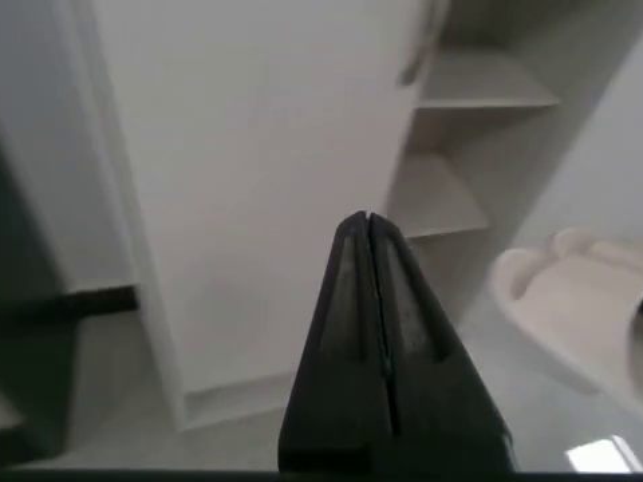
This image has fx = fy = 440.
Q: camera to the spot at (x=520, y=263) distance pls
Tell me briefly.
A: Depth: 43.3 centimetres.
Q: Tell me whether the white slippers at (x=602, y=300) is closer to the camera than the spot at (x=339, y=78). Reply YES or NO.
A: YES
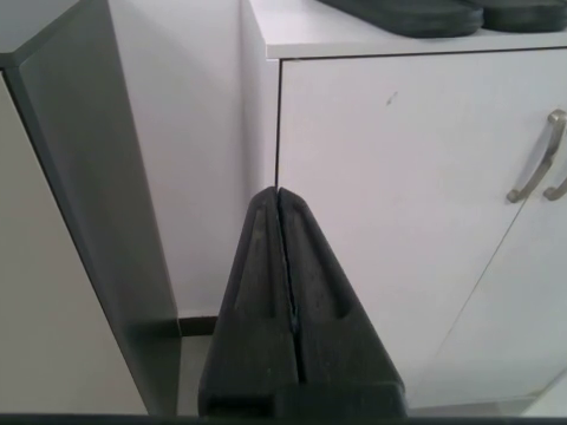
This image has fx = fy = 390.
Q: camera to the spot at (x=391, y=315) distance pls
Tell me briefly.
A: Depth: 38.5 centimetres.
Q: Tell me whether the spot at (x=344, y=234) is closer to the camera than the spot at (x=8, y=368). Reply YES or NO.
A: YES
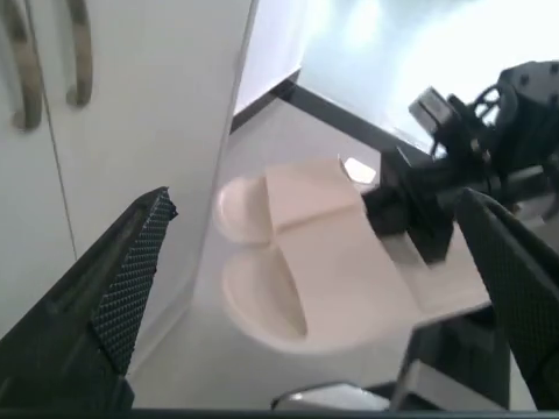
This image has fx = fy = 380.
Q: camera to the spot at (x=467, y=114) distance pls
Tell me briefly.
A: Depth: 27.4 centimetres.
